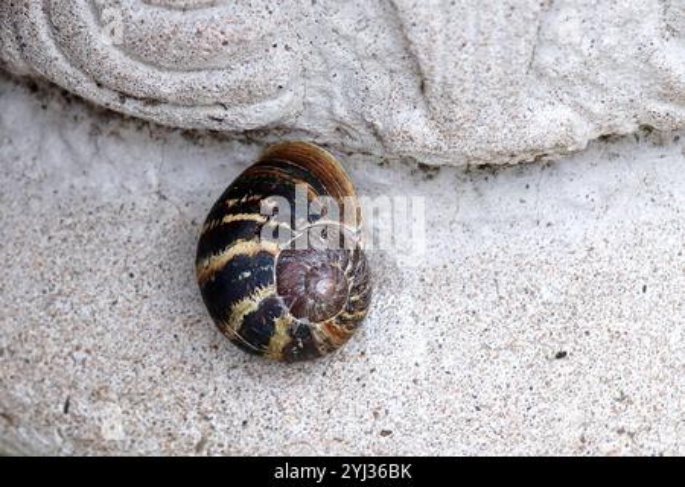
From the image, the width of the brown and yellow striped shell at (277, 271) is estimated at 2.5 centimeters.
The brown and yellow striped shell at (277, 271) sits 21.4 centimeters from the camera.
